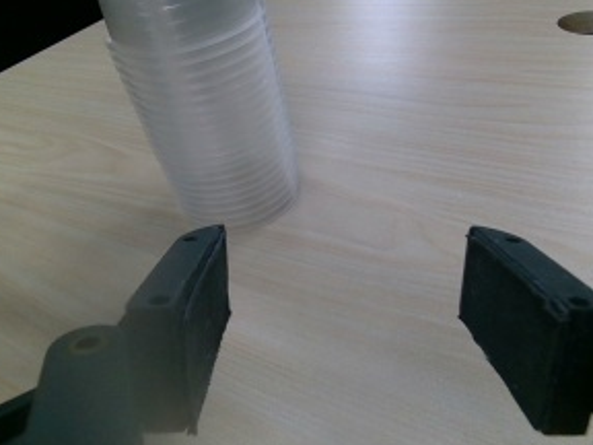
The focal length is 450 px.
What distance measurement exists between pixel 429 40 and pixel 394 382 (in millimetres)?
305

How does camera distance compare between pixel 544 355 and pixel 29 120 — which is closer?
pixel 544 355

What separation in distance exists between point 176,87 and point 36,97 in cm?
31.5

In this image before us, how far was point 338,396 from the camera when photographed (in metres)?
0.160

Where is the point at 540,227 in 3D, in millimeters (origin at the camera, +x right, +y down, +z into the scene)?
(112, 2, 202)

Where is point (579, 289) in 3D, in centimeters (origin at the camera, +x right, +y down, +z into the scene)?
(4.6, 1.1, 7.2)

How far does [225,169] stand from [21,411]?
15.8 centimetres

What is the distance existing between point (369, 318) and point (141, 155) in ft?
0.677

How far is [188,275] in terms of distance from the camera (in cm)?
7.8

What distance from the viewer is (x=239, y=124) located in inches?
7.93

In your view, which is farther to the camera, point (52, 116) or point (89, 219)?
point (52, 116)

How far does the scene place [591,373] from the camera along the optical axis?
6.9 centimetres

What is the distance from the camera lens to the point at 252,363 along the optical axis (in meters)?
0.176

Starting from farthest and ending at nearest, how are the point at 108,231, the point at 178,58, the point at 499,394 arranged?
the point at 108,231 → the point at 178,58 → the point at 499,394

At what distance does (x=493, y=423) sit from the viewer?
14.4 centimetres

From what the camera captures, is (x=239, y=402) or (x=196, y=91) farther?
(x=196, y=91)

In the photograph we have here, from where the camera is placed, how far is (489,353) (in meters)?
0.090

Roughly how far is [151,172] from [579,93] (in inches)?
10.87

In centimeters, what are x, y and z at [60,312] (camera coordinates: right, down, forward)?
(-11.3, 4.3, 21.5)

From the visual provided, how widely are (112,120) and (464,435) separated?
0.333m

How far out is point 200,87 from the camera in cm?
18.6

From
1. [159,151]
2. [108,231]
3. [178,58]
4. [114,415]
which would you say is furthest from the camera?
[108,231]

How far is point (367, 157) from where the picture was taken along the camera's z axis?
264mm
